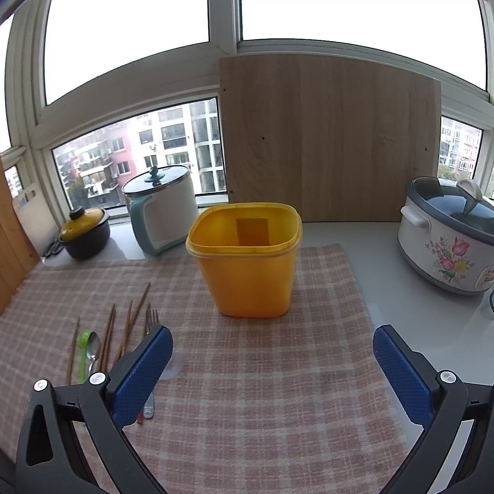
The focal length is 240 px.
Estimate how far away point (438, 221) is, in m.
0.316
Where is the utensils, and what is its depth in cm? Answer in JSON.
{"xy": [107, 335], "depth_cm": 32.0}
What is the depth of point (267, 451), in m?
0.203
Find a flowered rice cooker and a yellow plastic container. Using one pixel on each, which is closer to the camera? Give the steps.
Flowered rice cooker: at (458, 248), depth: about 30.2 cm
Yellow plastic container: at (247, 259), depth: about 27.1 cm
Compare the depths: 27.1 < 30.2
Answer: yellow plastic container
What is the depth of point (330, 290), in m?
0.397
